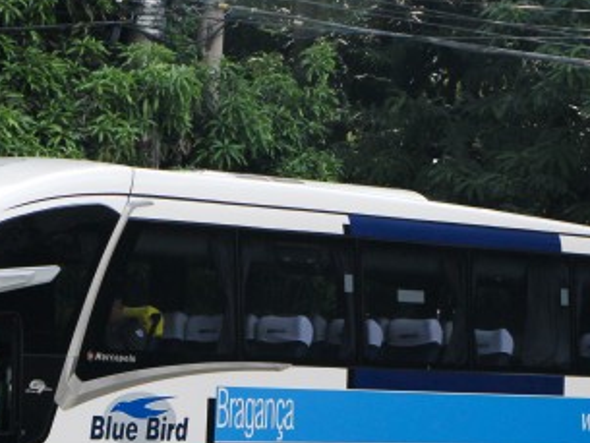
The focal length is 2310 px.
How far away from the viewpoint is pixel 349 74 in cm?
3103

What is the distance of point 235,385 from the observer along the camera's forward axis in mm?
17693

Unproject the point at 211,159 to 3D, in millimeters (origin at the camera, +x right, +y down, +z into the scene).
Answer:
(-887, -660, 24702)

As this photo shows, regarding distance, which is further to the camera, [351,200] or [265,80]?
[265,80]

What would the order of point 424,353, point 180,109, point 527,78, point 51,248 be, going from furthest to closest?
point 527,78, point 180,109, point 424,353, point 51,248

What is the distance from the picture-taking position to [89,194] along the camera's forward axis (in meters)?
16.7

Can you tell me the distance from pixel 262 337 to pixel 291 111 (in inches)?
326

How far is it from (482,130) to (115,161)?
6953 mm

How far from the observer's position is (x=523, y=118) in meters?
29.0

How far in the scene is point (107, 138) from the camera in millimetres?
23440

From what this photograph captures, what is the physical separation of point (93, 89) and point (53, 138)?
72 cm

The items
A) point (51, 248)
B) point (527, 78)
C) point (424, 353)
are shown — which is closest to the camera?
point (51, 248)

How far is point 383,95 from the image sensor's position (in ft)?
101

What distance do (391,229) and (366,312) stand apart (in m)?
0.83

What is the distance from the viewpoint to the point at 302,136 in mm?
25871

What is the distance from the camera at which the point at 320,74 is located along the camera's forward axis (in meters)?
26.4

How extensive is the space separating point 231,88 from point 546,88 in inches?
166

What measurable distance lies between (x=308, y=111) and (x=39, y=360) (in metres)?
10.4

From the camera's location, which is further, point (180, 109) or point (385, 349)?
point (180, 109)

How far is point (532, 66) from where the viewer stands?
92.9 ft

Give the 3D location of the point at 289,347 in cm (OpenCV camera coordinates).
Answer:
(-5, 99, 1814)

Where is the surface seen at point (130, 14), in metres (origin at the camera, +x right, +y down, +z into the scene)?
(-1.75, -2.20, 24.63)

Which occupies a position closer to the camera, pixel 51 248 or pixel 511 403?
pixel 51 248
